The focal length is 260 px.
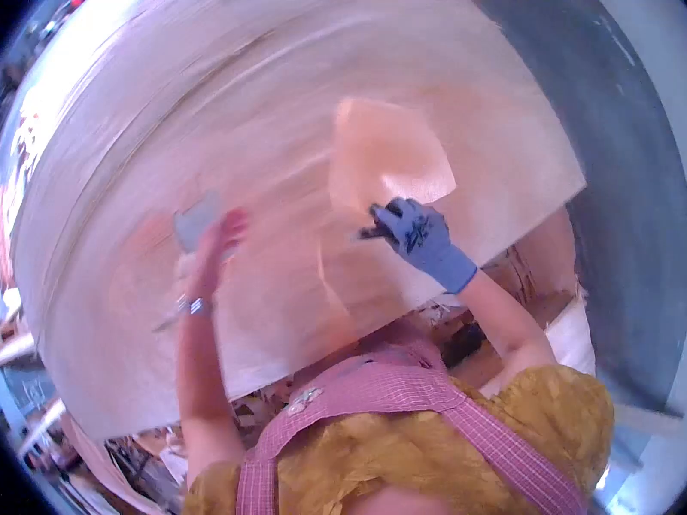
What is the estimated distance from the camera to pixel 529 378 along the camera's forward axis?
21.7cm

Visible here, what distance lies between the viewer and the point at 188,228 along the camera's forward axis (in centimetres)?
53.0

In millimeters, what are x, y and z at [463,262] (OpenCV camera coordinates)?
(181, 9, 370)

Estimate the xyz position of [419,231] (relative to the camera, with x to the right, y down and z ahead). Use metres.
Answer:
(0.108, -0.037, 0.365)

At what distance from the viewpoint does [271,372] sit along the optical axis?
586 mm

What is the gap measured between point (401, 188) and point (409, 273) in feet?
0.61

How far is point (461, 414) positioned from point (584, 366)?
134.7cm

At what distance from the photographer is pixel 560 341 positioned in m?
0.85

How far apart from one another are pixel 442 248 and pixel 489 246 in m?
0.28

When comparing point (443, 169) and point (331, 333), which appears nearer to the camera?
point (443, 169)

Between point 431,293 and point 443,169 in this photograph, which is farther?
point 431,293

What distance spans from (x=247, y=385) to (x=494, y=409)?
0.58 m

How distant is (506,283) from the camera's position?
137.2 cm

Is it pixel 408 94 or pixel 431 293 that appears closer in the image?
pixel 408 94

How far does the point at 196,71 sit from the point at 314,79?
0.30m

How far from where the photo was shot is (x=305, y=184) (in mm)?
515

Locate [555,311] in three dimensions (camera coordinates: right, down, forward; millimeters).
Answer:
(1160, 317, 1086)

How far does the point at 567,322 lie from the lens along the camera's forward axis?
0.88 m

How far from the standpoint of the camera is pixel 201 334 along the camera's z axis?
347mm

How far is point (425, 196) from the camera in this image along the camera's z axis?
0.48m

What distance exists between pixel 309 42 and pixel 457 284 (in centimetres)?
59.4
